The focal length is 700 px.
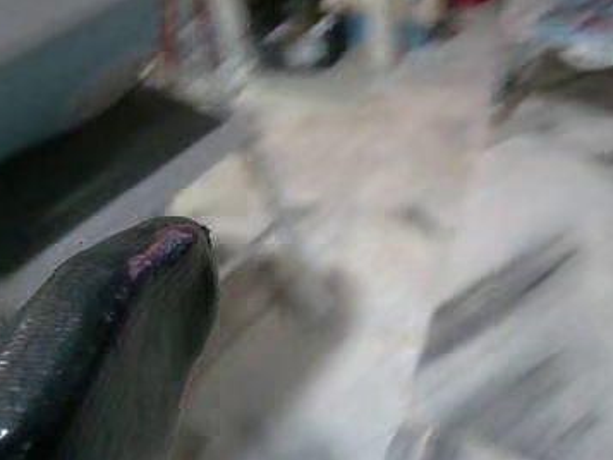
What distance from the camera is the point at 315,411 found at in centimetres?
99.4

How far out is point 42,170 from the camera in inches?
33.94

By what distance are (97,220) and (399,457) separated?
1.573 feet

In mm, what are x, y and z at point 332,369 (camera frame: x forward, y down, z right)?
(1042, 206, 40)

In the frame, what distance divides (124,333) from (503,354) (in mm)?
991

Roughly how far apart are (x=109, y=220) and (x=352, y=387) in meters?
0.420

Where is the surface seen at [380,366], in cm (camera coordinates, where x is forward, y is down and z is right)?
(102.9, 20.0, 10.9)

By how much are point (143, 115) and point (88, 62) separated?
0.334 ft

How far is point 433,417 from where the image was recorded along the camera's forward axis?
949 mm

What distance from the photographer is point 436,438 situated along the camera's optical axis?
0.926m

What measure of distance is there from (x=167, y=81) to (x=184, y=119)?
9.3cm

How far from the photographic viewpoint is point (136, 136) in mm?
886

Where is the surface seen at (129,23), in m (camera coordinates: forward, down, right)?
(0.830, -0.237, -0.200)

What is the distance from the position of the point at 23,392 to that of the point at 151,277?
2.2 cm

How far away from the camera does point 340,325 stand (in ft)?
3.616

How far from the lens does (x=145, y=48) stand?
0.893 meters

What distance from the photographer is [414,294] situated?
1121 mm

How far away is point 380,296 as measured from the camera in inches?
44.60
